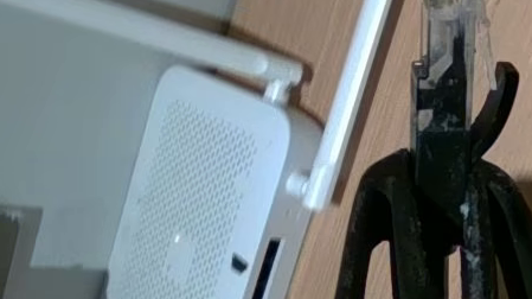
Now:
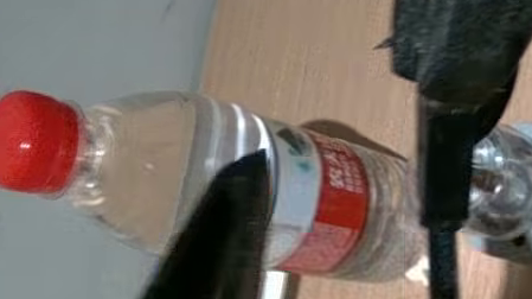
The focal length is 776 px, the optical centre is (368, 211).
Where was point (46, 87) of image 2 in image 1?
out of view
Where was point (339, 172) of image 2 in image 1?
out of view
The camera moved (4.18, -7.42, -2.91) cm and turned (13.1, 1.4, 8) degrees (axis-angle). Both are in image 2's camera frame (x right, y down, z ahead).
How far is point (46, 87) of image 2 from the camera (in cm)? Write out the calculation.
Same point in image 1: out of view, so can't triangulate
Depth by eye ≈ 47.6 cm
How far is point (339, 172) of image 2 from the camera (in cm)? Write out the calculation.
Same point in image 1: out of view, so can't triangulate
Depth by eye ≈ 33.1 cm
